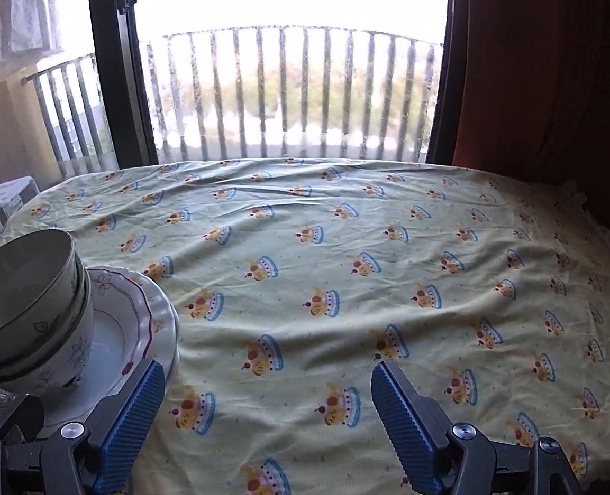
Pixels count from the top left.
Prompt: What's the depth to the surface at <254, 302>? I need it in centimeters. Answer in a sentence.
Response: The surface at <254, 302> appears at a camera distance of 32.0cm.

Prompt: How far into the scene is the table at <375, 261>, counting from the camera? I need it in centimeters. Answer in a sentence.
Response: In this image, the depth of the table at <375, 261> is roughly 37.9cm.

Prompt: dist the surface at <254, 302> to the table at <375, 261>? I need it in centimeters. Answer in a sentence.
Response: The surface at <254, 302> and the table at <375, 261> sit about 15.2cm from each other.

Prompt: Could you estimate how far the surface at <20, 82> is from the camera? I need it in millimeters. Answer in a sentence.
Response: The surface at <20, 82> is at a depth of 1493mm.

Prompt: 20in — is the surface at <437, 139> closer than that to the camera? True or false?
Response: false

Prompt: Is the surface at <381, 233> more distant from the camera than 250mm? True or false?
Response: true

